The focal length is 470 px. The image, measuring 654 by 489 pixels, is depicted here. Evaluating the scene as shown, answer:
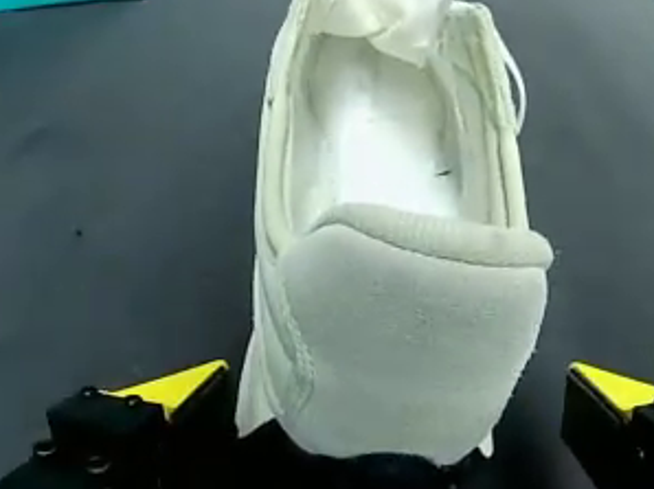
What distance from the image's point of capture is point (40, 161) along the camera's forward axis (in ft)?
0.778

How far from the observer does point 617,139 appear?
0.878ft

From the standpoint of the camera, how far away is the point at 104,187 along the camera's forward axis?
0.227 meters

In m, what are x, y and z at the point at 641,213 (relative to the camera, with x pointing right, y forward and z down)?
(0.182, 0.225, -0.014)

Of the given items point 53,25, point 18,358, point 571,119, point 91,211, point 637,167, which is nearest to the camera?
point 18,358

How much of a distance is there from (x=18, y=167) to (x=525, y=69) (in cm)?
36.1

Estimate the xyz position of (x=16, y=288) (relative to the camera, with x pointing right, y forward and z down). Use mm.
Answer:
(-151, 187, 25)

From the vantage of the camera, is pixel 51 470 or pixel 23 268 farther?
pixel 23 268

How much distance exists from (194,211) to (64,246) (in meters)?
0.070

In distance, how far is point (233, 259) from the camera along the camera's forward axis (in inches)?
8.02

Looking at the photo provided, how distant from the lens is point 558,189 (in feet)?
0.773

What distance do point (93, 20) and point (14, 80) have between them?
97 millimetres

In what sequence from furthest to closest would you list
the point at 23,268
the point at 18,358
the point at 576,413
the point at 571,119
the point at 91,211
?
the point at 571,119 > the point at 91,211 > the point at 23,268 > the point at 18,358 > the point at 576,413

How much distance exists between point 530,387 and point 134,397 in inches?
5.88

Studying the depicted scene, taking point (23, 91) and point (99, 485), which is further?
point (23, 91)

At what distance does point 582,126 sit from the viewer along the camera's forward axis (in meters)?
0.273

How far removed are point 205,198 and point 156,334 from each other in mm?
75

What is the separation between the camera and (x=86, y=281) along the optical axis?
193mm

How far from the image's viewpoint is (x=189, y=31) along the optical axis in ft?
1.073

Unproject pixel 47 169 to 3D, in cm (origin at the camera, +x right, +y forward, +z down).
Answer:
(-16.5, 23.3, -3.8)

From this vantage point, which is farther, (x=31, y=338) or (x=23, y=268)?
(x=23, y=268)

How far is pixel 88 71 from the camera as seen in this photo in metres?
0.293

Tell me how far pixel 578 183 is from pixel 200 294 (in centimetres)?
21.1
